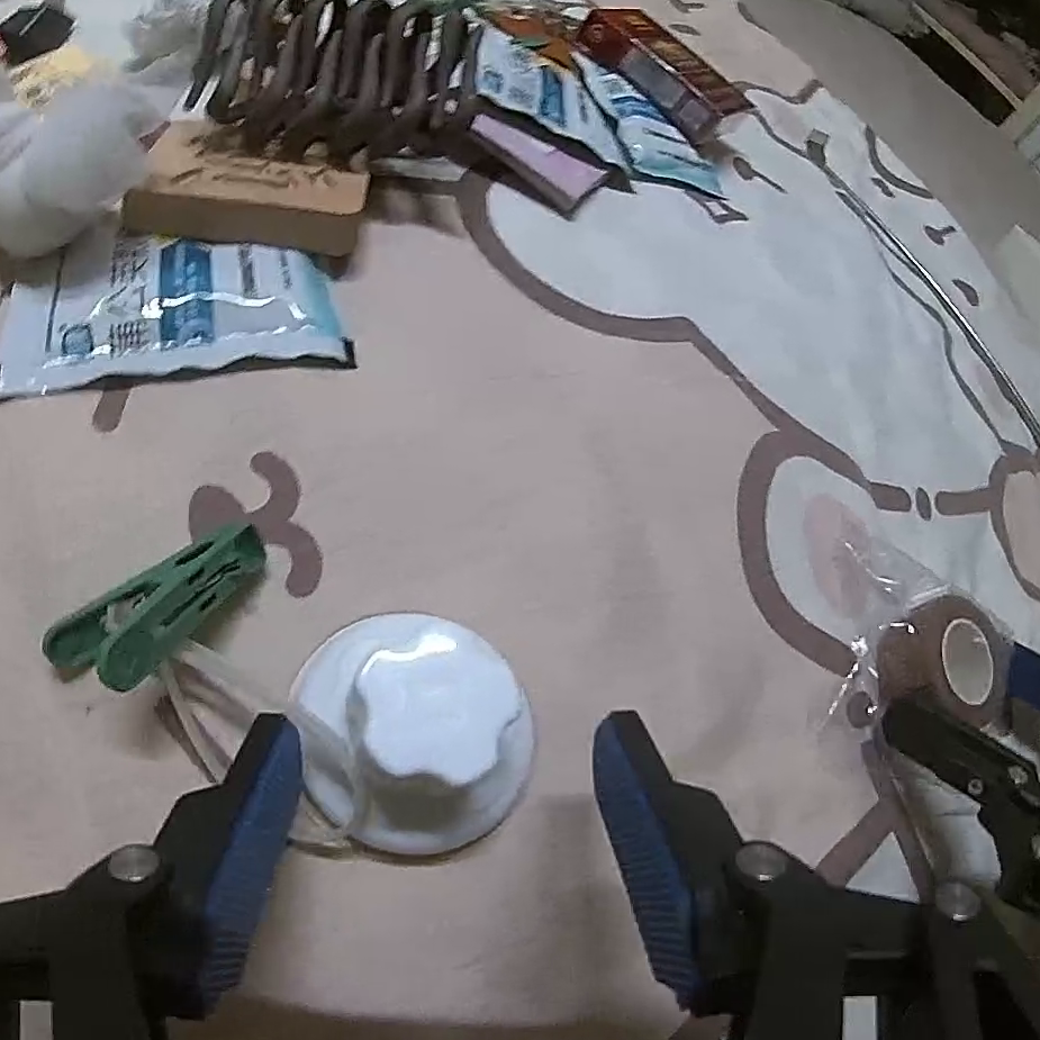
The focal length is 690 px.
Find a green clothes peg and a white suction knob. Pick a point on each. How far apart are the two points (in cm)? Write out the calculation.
Green clothes peg: at (157, 616), depth ≈ 12.5 cm
White suction knob: at (409, 744), depth ≈ 12.1 cm
Offset in the image plane ≈ 5.4 cm
Depth offset = 12.5 - 12.1 = 0.4 cm
Straight-line distance = sqrt(offset in the image plane^2 + depth offset^2) = sqrt(5.4^2 + 0.4^2) = 5.4 cm
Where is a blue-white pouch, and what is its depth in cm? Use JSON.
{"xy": [169, 312], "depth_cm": 16.6}
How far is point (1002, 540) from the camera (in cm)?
24.4
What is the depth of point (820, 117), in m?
0.390
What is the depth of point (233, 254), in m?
0.180
